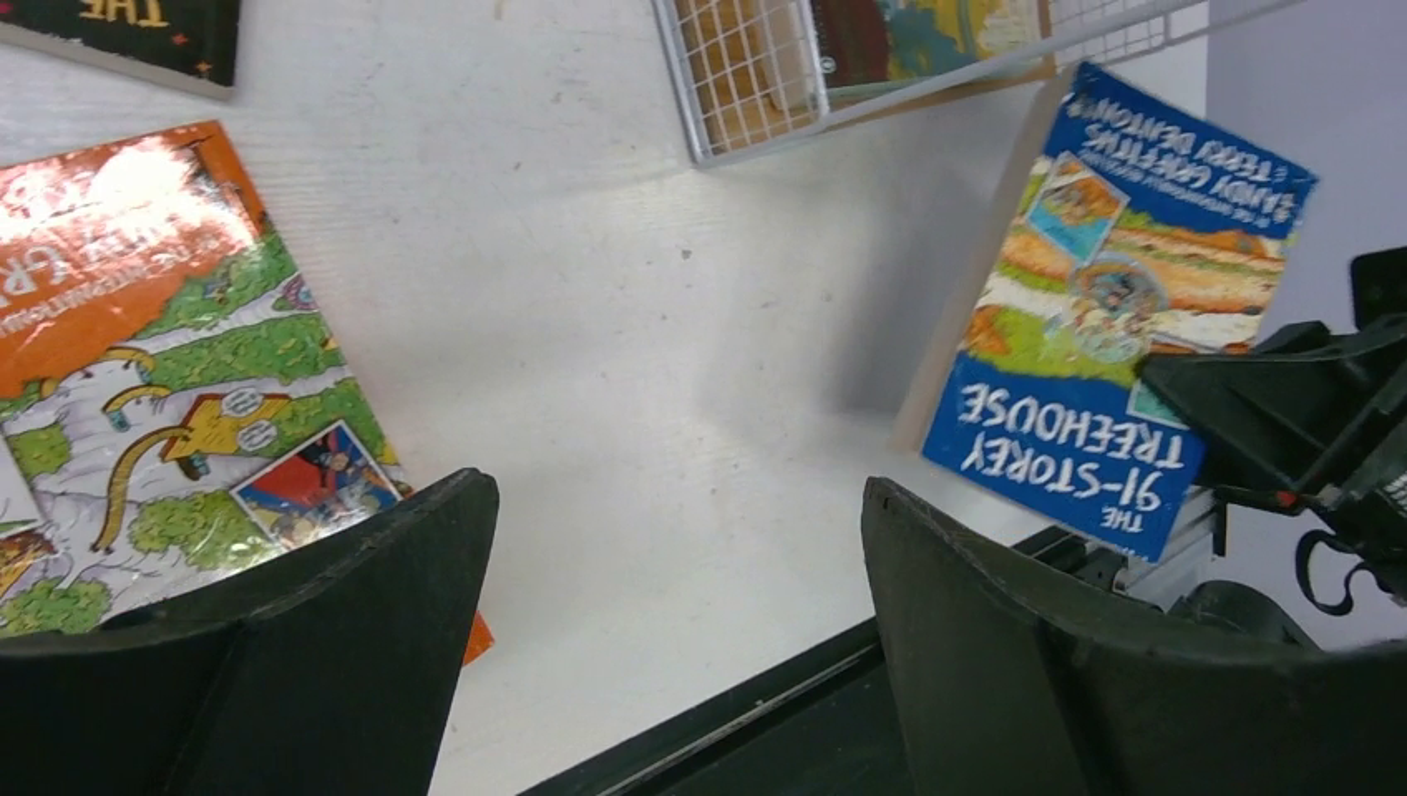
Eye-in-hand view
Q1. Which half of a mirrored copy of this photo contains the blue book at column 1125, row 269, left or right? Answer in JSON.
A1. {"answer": "left"}

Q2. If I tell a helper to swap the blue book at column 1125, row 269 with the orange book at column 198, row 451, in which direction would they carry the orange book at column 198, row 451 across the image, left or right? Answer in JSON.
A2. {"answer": "right"}

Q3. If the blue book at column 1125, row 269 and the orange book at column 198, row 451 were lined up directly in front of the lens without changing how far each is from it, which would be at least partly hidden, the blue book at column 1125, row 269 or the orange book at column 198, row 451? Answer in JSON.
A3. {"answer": "the blue book"}

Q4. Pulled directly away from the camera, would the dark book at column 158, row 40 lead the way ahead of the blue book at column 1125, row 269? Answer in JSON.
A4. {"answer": "no"}

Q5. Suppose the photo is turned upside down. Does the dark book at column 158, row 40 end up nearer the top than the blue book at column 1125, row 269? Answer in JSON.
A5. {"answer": "no"}

